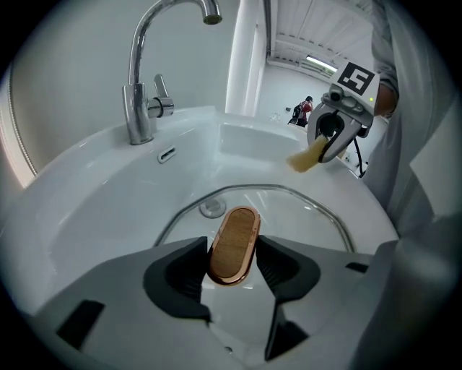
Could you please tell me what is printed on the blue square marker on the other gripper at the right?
The square marker is actually black and white rather than blue, and it has a blocky pattern printed on it.

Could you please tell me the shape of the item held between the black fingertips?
It is an elongated shape with rounded ends, like a flattened oval.

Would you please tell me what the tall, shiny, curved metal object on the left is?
It is a chrome faucet with a curved spout.

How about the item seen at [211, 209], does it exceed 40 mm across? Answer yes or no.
yes

